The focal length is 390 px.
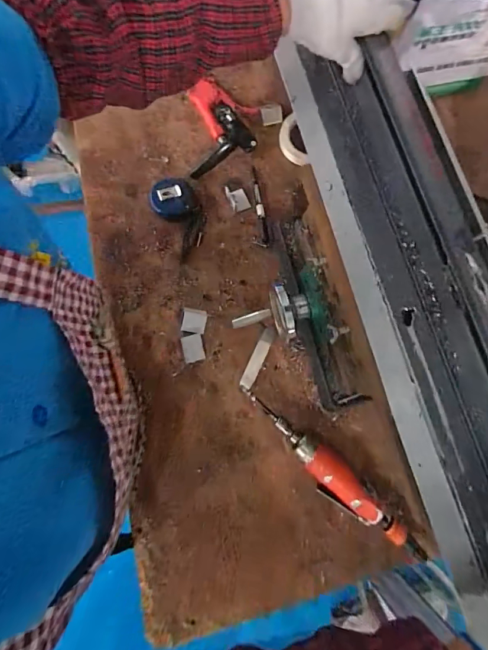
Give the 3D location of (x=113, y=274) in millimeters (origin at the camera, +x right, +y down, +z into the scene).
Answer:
(-203, -83, 603)

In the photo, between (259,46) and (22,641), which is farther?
(259,46)

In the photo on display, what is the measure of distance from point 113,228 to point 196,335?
22.2 centimetres

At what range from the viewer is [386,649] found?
1.094 ft

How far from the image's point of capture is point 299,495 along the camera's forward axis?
1.931ft

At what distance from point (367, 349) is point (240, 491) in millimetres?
278

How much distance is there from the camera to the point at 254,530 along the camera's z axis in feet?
1.89

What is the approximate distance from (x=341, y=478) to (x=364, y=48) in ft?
1.81

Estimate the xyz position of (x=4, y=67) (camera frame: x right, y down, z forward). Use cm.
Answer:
(-14.8, -16.0, 22.1)

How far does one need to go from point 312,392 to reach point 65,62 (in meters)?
0.50

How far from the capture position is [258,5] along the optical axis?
0.33 metres

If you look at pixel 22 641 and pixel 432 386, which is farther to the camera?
pixel 432 386

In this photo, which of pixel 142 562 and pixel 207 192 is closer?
pixel 142 562

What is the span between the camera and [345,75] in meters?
0.44

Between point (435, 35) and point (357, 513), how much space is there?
27.54 inches

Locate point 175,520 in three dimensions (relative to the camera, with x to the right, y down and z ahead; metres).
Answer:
(-0.094, 0.262, 0.578)

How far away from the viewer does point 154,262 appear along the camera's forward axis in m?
0.61

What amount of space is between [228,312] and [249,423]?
0.17 meters

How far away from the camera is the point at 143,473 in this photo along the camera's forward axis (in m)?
0.59

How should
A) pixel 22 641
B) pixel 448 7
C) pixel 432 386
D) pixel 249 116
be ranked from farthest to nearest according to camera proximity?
1. pixel 249 116
2. pixel 448 7
3. pixel 432 386
4. pixel 22 641

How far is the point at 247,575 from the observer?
22.11 inches

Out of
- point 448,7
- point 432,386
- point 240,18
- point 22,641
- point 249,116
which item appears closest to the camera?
point 22,641

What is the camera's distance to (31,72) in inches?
8.99
